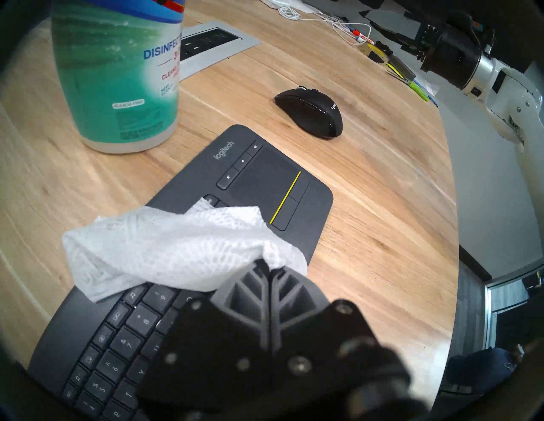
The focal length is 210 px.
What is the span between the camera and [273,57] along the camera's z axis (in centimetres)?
36.7

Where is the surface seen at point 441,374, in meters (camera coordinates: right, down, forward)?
(0.206, 0.199, 0.184)

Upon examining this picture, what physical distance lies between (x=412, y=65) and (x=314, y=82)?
2.758 feet

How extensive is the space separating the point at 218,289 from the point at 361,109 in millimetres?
424

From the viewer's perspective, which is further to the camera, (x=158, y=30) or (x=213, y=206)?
(x=213, y=206)

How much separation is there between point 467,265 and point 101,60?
2.384 metres

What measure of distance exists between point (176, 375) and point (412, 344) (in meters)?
0.253

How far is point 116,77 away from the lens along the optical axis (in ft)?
0.379

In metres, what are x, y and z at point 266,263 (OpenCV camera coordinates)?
(-0.002, 0.033, 0.124)

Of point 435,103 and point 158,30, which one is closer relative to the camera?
point 158,30

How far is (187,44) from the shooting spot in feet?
0.996

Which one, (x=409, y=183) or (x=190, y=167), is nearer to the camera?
(x=190, y=167)

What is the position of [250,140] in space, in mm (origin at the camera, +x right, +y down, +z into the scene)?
(-21, -73, 217)

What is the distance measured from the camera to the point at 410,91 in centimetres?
59.3

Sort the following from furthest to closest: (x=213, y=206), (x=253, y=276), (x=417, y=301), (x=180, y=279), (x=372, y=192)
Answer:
(x=372, y=192)
(x=417, y=301)
(x=213, y=206)
(x=180, y=279)
(x=253, y=276)

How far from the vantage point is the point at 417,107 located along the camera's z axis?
0.536m

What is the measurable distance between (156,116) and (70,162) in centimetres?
9.5

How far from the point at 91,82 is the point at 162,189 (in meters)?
0.092

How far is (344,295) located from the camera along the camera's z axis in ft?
0.634

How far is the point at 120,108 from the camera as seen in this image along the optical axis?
0.450 feet

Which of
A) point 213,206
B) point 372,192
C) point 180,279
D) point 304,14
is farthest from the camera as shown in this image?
point 304,14

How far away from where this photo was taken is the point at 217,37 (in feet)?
1.118

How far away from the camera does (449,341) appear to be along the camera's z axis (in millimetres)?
209
